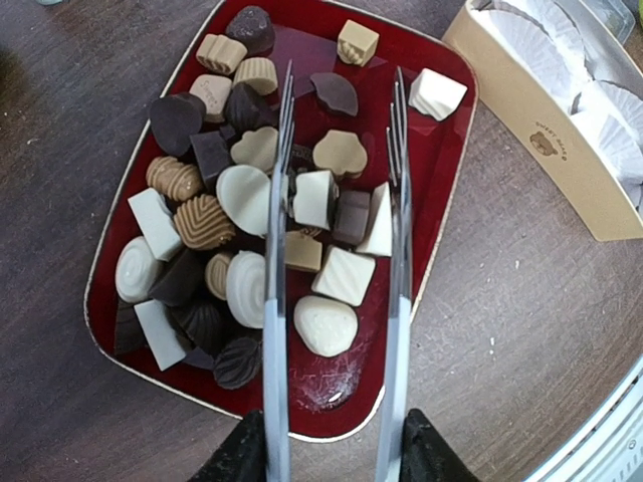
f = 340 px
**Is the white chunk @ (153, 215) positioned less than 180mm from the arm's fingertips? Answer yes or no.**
Yes

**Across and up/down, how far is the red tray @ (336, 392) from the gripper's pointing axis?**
2mm right; 59mm down

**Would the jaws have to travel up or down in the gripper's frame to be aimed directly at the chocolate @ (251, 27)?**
Up

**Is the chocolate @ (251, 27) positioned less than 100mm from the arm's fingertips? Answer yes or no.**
No

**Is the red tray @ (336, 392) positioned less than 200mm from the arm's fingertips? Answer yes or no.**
Yes

